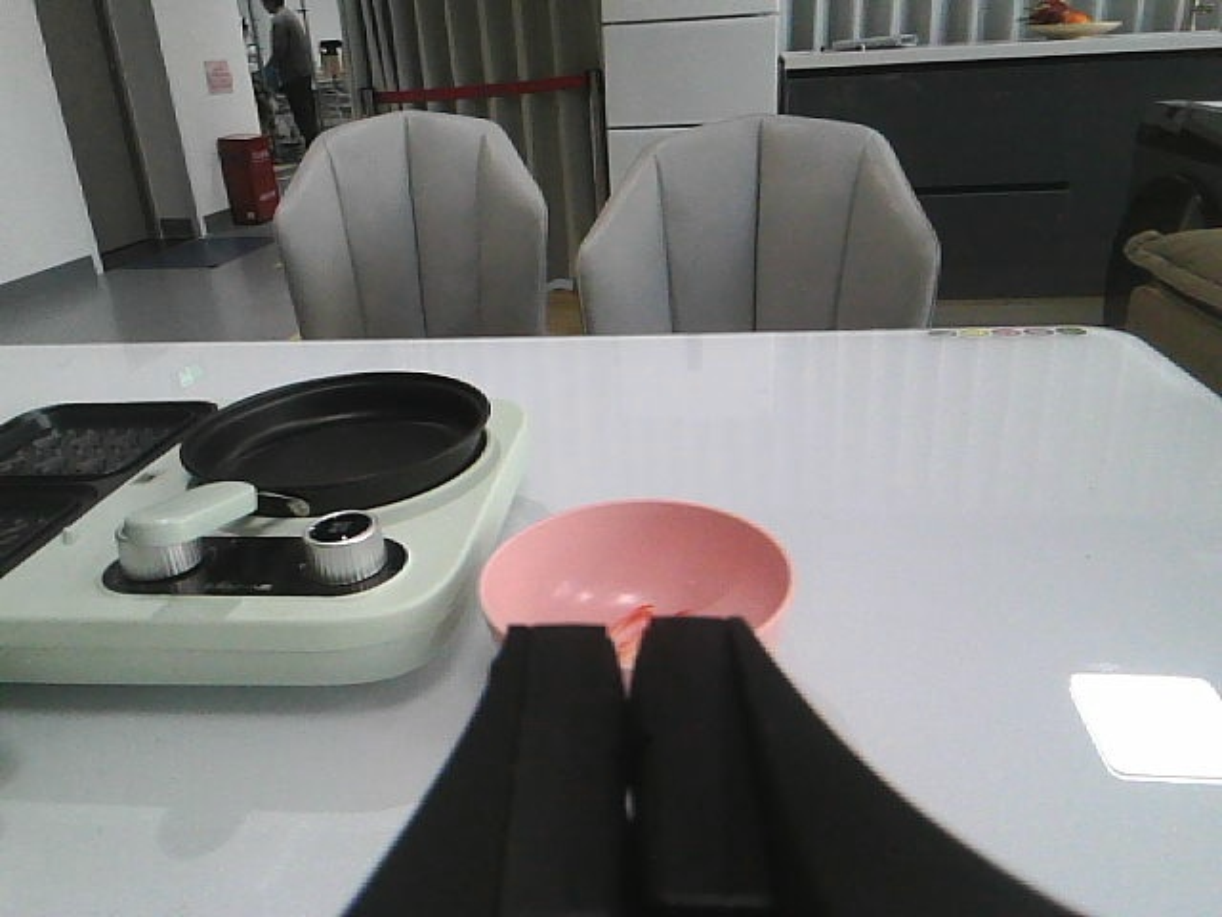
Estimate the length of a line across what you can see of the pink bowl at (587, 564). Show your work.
Real size ≈ 13.0 cm
Opposite edges: (486, 568), (791, 573)
Size in the image = √((791 - 486)² + (573 - 568)²) = 305 px
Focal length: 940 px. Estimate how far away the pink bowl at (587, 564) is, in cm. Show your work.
Distance from the camera = focal length · real size / size in the image = 940 · 13.0 / 305 = 40.1 cm
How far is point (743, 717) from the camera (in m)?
0.09
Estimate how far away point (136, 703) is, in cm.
42.6
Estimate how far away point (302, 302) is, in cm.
172.0
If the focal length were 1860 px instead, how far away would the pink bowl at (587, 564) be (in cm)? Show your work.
Distance from the camera = focal length · real size / size in the image = 1860 · 13.0 / 305 = 79.3 cm
